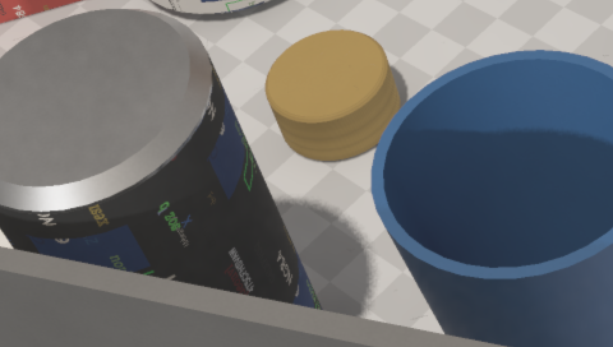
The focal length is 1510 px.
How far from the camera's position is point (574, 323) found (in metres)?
0.340

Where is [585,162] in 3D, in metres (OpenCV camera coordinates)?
(0.070, -0.003, 0.380)

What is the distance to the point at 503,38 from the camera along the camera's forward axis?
510 millimetres

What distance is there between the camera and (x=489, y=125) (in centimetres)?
37.7

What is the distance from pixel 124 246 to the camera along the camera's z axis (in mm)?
357

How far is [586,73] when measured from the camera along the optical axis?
1.173 ft

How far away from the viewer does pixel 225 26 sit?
0.552 m

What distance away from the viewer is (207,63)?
14.33 inches

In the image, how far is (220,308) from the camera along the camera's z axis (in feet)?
1.025

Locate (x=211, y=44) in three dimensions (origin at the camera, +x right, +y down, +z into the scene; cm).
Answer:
(-3.5, -4.7, 54.8)

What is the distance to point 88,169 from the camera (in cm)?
34.6
